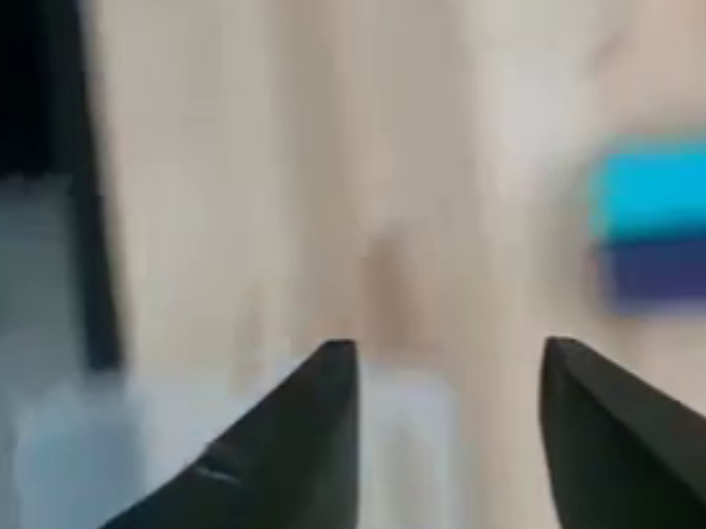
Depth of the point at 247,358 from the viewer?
30.3 centimetres.
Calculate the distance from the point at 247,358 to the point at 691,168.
16.3 centimetres.
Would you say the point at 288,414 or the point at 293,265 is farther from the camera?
The point at 293,265.
